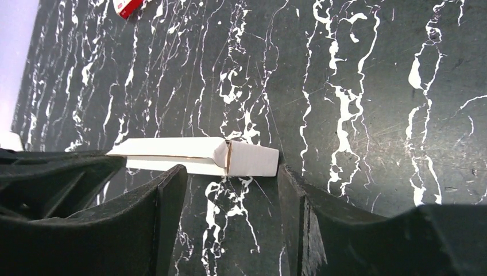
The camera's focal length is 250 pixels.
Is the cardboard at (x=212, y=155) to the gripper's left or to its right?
Left
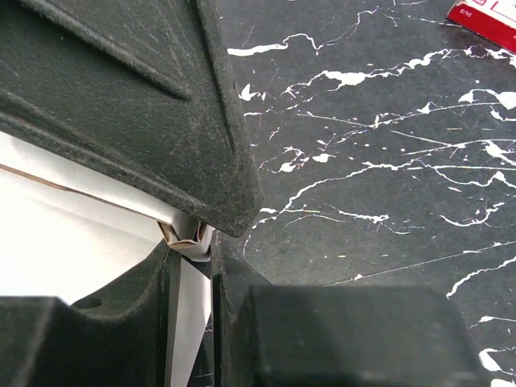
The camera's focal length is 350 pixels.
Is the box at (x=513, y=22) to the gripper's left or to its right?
Right
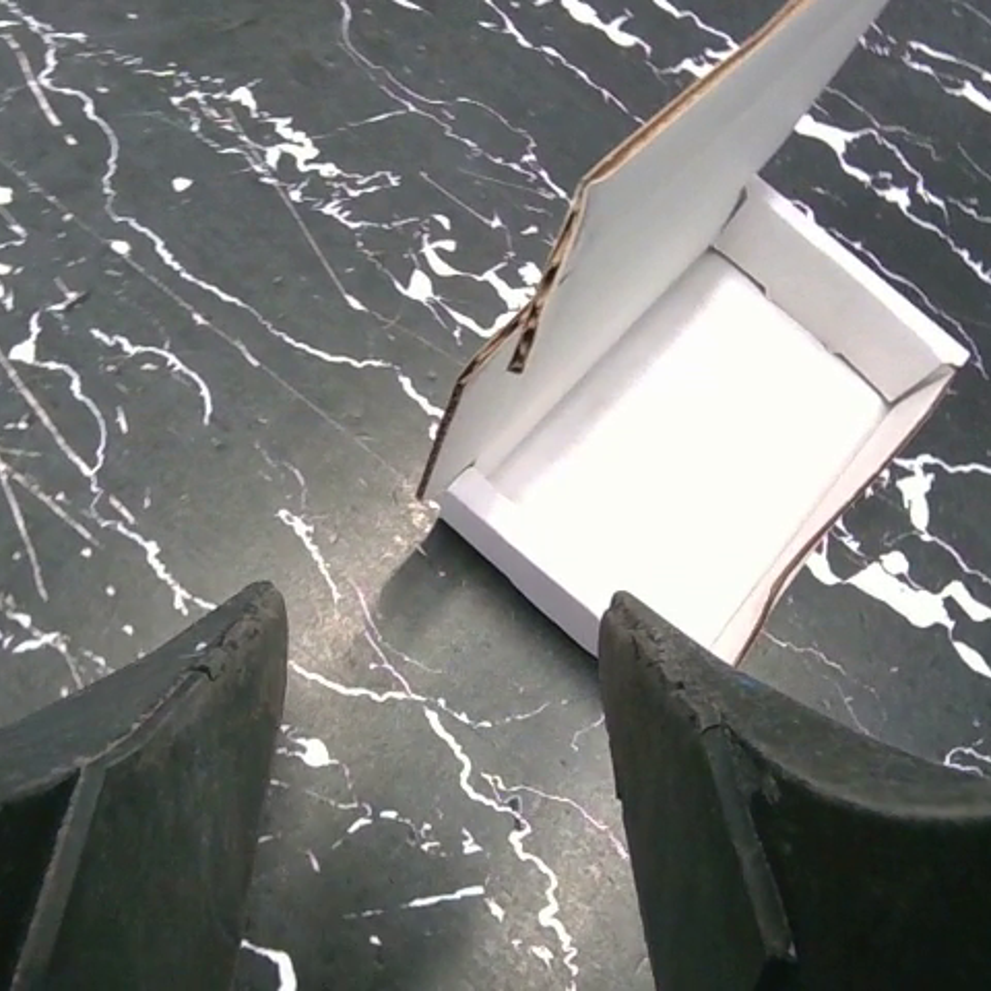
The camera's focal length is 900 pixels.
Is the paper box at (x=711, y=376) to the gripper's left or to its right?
Right
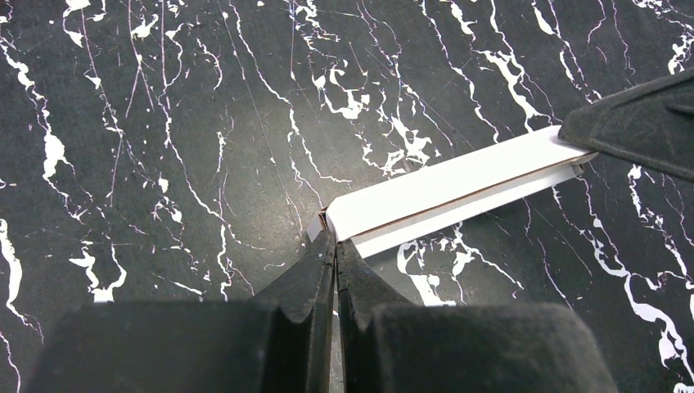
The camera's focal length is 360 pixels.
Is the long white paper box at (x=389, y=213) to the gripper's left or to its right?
Right
